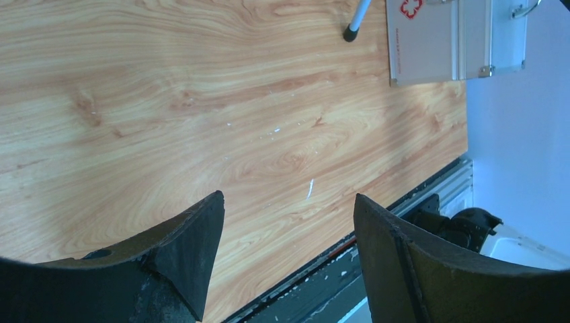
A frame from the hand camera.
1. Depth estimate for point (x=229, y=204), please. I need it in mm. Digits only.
358
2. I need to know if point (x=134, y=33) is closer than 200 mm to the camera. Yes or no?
No.
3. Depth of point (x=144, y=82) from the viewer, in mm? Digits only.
286
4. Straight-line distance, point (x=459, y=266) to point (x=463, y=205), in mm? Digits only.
860
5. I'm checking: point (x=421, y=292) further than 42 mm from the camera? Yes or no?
Yes.
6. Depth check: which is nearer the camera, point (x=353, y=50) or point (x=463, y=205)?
point (x=353, y=50)
